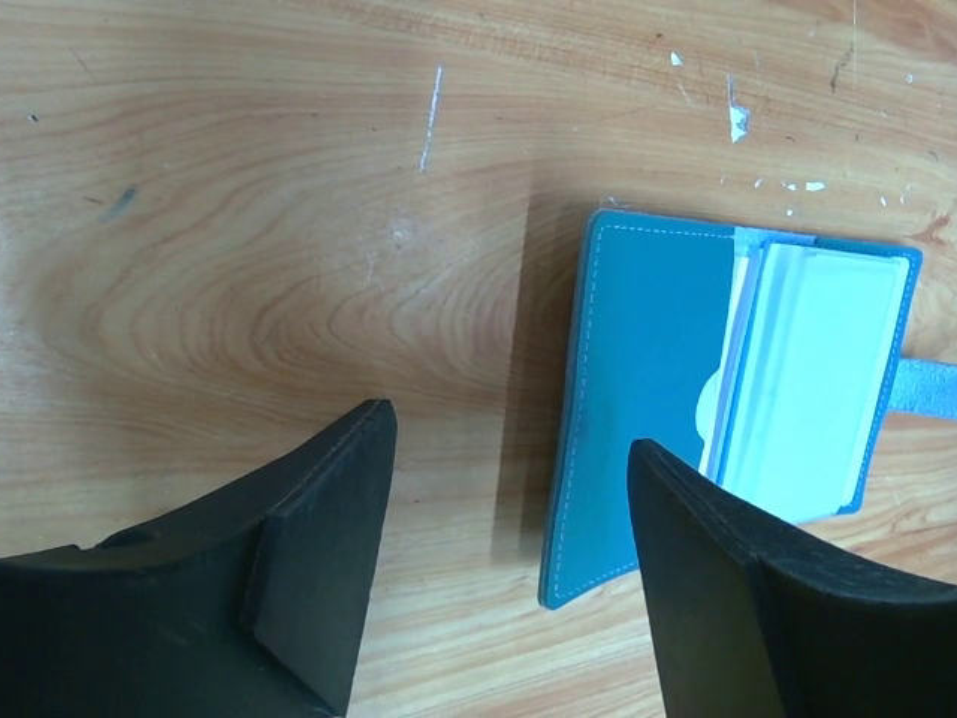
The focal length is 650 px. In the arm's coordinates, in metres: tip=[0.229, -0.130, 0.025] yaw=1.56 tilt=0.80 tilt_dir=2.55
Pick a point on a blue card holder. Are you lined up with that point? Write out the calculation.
Blue card holder: at (654, 343)
Where the gripper would land if it went straight down: (467, 422)
Gap right in the image: about 0.047 m
Gap up in the image: about 0.020 m
Image right, in the arm's axes = (cos(yaw), sin(yaw)) = (cos(1.56), sin(1.56)) = (0.011, 1.000)
Image up, in the arm's axes = (-sin(yaw), cos(yaw)) = (-1.000, 0.011)
Move = gap right * image right + gap up * image up = 0.047 * (0.011, 1.000) + 0.020 * (-1.000, 0.011) = (-0.019, 0.047) m
Target = tip + move = (0.229, -0.130) + (-0.019, 0.047) = (0.210, -0.083) m
Distance to move = sqrt((-0.019)^2 + 0.047^2) = 0.051 m
Lined up (within 0.02 m)? 0.051 >= 0.02, so no
